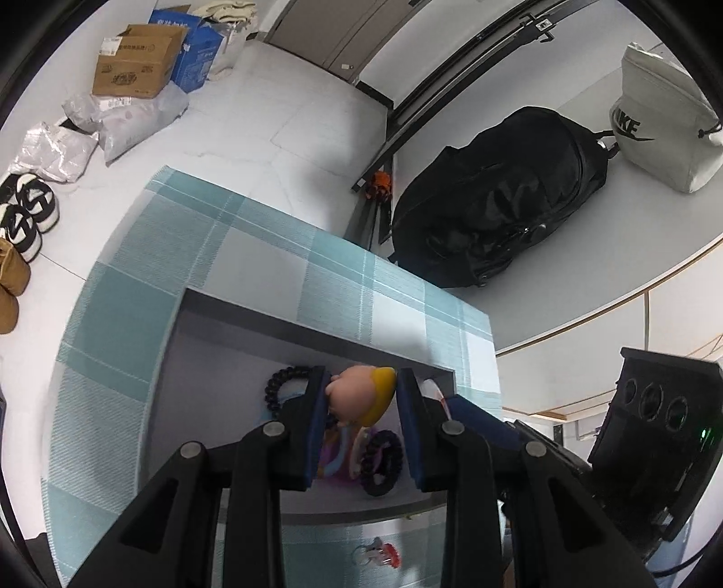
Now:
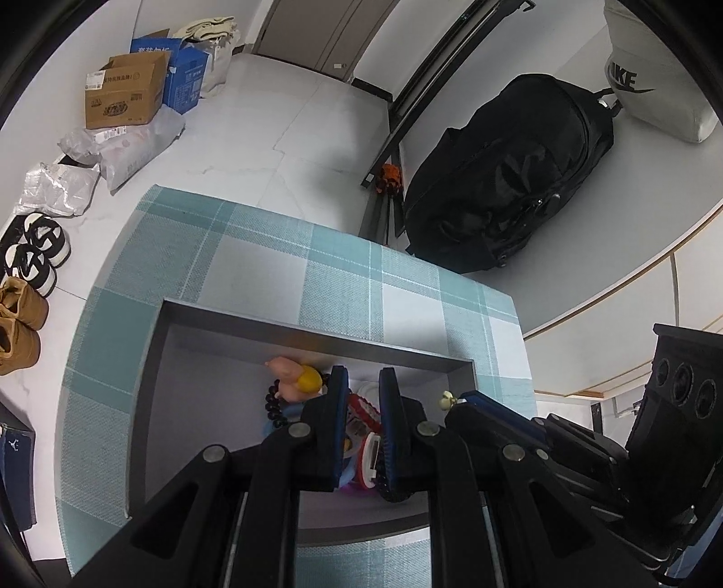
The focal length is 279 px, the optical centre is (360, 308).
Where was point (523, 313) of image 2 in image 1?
[497, 332]
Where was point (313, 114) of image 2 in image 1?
[314, 111]
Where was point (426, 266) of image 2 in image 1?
[413, 278]
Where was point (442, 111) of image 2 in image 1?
[442, 127]
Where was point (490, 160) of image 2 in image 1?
[484, 184]
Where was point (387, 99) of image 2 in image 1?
[388, 106]
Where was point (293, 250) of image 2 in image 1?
[295, 250]
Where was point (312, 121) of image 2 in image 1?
[312, 118]
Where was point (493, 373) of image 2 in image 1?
[465, 385]
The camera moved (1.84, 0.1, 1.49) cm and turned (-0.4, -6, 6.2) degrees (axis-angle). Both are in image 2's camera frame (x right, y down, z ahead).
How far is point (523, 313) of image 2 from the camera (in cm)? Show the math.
Match in image 1: (497, 332)
Lens distortion: too large to triangulate
Estimated depth ≈ 41.9 cm
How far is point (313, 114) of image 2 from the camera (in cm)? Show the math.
Match in image 1: (314, 111)
Lens distortion: too large to triangulate
Estimated depth ≈ 118.7 cm
